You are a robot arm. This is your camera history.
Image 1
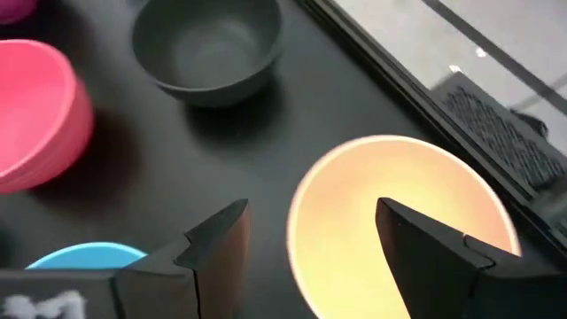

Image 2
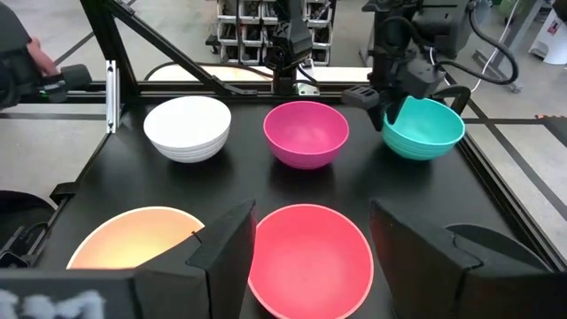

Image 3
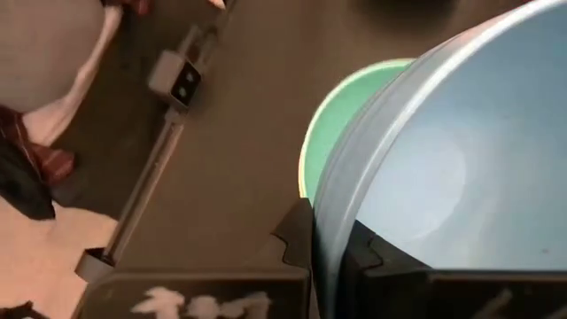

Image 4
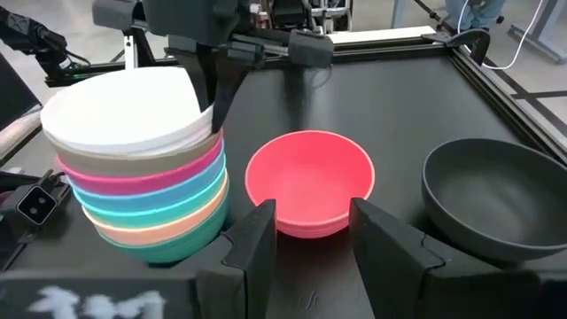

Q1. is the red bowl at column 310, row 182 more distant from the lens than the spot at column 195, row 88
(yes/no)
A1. yes

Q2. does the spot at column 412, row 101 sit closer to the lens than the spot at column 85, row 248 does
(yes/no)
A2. no

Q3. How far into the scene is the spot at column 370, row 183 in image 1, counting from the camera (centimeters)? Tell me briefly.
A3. That's 23.0 centimeters.

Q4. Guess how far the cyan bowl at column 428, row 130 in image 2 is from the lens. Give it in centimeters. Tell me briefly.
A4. 56.3 centimeters, roughly.

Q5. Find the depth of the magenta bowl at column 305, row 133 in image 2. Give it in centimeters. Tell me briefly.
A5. 55.7 centimeters from the camera.

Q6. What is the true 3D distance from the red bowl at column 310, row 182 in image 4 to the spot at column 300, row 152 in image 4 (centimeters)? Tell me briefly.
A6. approx 4.3 centimeters

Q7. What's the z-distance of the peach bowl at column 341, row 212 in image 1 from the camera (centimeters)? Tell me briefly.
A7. It's about 23.2 centimeters away.

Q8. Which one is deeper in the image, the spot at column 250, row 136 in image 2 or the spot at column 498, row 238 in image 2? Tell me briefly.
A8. The spot at column 250, row 136 in image 2 is the more distant one.

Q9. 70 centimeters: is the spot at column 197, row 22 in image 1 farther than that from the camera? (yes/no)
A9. no

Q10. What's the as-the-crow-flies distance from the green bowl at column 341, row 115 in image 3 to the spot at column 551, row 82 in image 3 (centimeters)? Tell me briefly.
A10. Close to 11.5 centimeters.

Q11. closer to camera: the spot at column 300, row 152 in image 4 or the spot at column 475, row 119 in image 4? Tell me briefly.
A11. Pretty sure it's the spot at column 300, row 152 in image 4.

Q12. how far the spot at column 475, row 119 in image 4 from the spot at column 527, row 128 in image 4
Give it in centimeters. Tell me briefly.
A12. It's about 7.2 centimeters.

